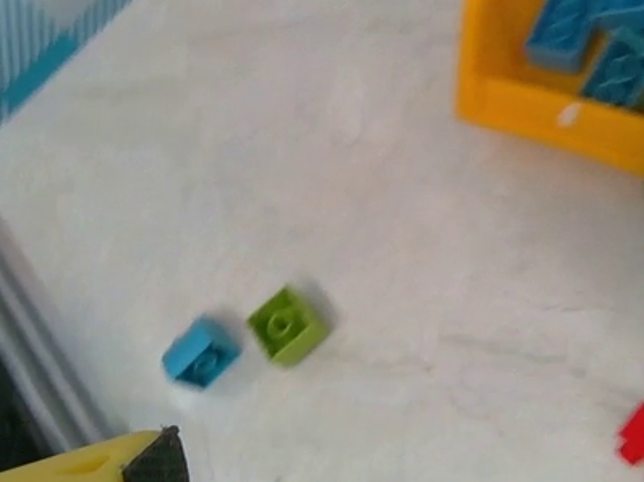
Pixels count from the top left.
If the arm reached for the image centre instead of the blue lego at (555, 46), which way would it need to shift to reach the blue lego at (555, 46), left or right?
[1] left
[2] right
2
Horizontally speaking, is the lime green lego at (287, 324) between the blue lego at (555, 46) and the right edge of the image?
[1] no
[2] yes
1
